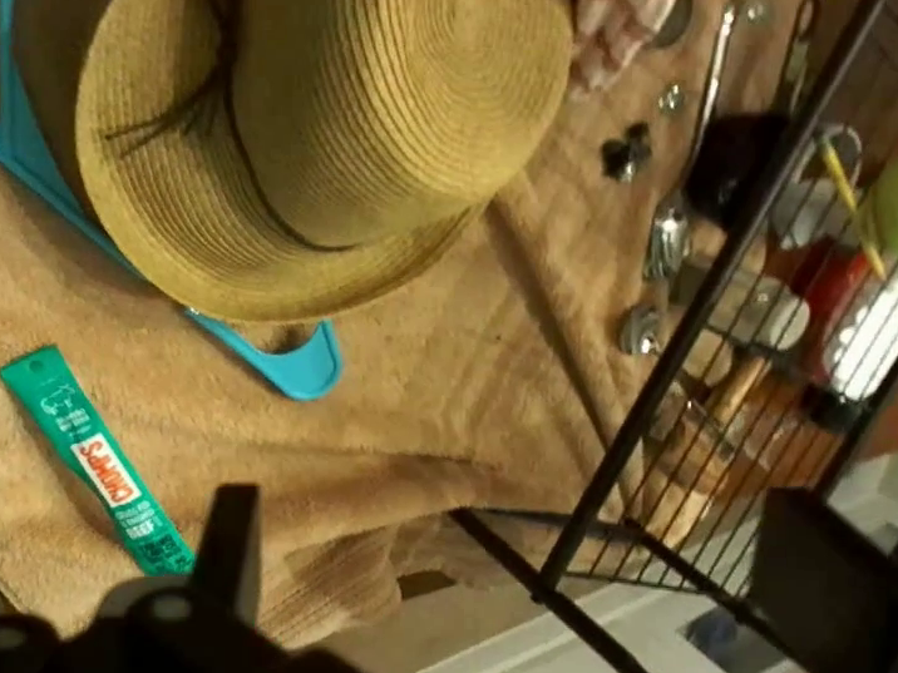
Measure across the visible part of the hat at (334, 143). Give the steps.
Physical size ≈ 21.7 cm
Edge pixels: (73, 143), (537, 143)
Size in pixels = 537 - 73 = 464 px
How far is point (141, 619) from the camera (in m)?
0.112
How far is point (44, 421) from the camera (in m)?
0.508
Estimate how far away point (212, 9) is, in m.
0.423
